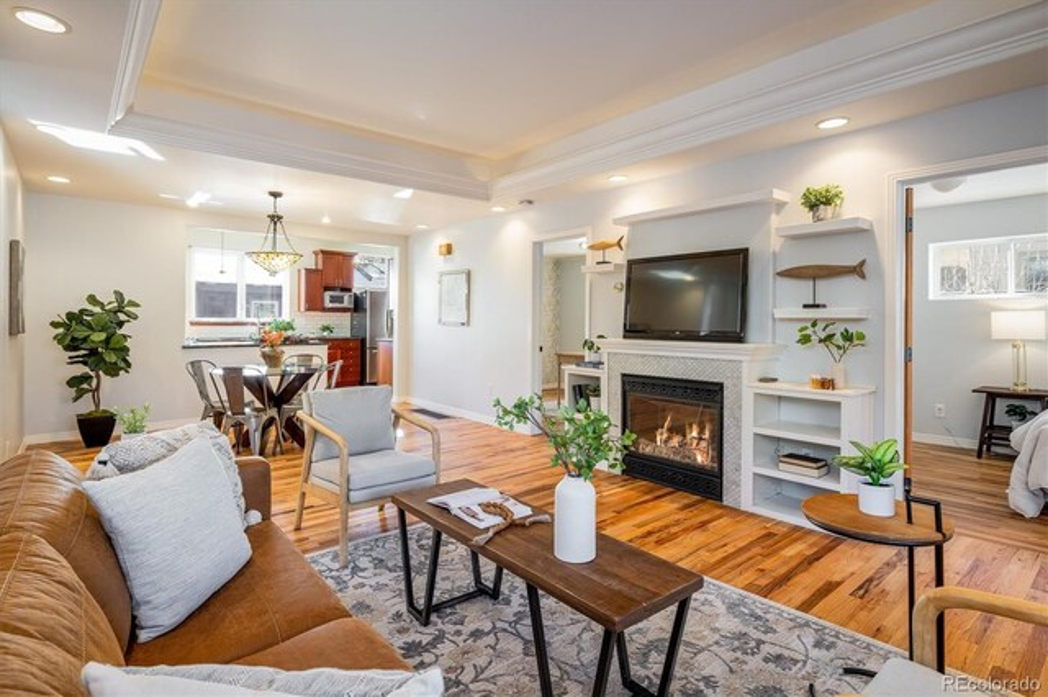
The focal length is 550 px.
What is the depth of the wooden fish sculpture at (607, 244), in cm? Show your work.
Opposite edges: (587, 245), (623, 243)
Physical size ≈ 33.0 cm
Size in the image = √((623 − 587)² + (245 − 243)²) = 36 px
Distance from the camera = focal length × physical size ÷ size in the image = 550 × 33.0 ÷ 36 = 504.2 cm
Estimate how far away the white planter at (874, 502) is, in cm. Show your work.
Opposite edges: (857, 499), (895, 499)
Physical size ≈ 13.1 cm
Size in the image = 895 − 857 = 38 px
Distance from the camera = focal length × physical size ÷ size in the image = 550 × 13.1 ÷ 38 = 189.6 cm
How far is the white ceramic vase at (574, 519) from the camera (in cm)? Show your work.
Opposite edges: (575, 476), (574, 564)
Physical size ≈ 27.7 cm
Size in the image = √((575 − 574)² + (564 − 476)²) = 88 px
Distance from the camera = focal length × physical size ÷ size in the image = 550 × 27.7 ÷ 88 = 173.1 cm
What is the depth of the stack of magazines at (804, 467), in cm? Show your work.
Opposite edges: (778, 459), (829, 470)
Physical size ≈ 33.7 cm
Size in the image = √((829 − 778)² + (470 − 459)²) = 52 px
Distance from the camera = focal length × physical size ÷ size in the image = 550 × 33.7 ÷ 52 = 356.4 cm
